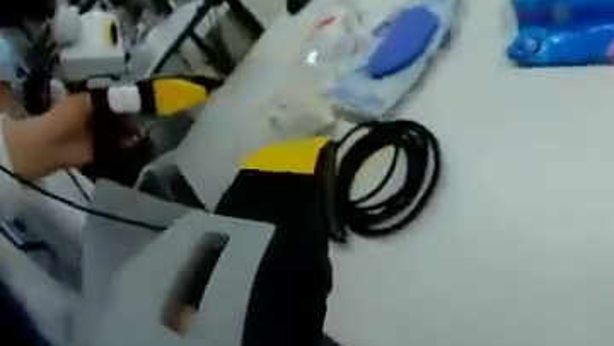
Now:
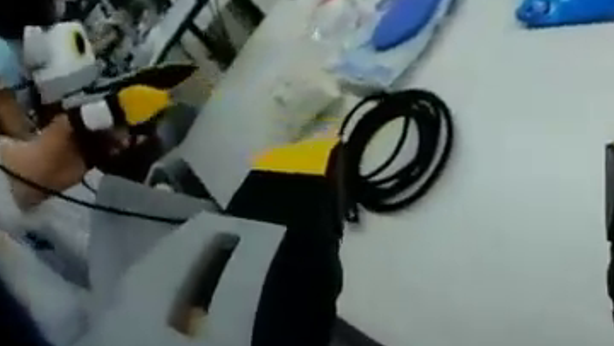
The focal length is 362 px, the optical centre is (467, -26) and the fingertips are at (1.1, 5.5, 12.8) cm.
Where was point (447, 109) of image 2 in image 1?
[435, 141]
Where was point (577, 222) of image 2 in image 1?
[569, 250]
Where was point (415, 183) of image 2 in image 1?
[403, 210]
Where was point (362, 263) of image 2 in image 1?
[350, 283]
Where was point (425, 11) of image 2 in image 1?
[420, 42]
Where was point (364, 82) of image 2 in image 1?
[357, 109]
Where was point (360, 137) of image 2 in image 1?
[351, 163]
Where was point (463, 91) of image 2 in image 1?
[452, 124]
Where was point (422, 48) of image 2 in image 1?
[415, 79]
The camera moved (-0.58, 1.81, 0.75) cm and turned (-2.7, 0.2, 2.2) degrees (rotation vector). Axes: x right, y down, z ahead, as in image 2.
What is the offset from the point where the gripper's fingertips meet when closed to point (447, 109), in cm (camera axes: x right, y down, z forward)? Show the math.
Match in image 1: (435, 141)
Lens distortion: too large to triangulate
Depth by eye ≈ 26.8 cm
Right of the camera ≈ -1.6 cm
Down from the camera ≈ 10.6 cm
Offset = (right, down, depth) - fingertips = (-1.6, 10.6, 26.8) - (1.1, 5.5, 12.8) = (-2.7, 5.1, 14.0) cm
Between the fingers? no
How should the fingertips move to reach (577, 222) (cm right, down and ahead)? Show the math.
Match in image 1: (569, 250)
Lens distortion: too large to triangulate
Depth by eye ≈ 16.1 cm
Right of the camera ≈ 6.1 cm
Down from the camera ≈ 13.9 cm
Offset = (right, down, depth) - fingertips = (6.1, 13.9, 16.1) - (1.1, 5.5, 12.8) = (5.0, 8.4, 3.3) cm
Between the fingers? no
